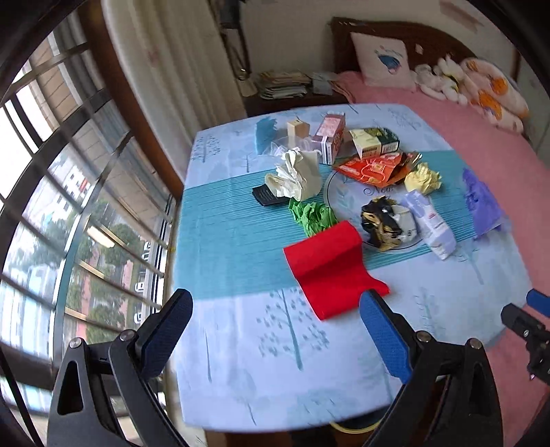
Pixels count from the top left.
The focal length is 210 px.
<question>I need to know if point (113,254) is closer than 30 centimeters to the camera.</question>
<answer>No</answer>
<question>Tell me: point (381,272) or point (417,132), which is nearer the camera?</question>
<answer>Point (381,272)</answer>
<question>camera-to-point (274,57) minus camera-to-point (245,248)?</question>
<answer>67.4 centimeters</answer>
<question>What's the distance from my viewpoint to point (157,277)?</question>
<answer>65.4 centimeters</answer>
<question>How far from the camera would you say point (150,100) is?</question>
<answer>42.5 centimeters</answer>
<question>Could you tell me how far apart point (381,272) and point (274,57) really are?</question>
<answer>135.1 centimeters</answer>
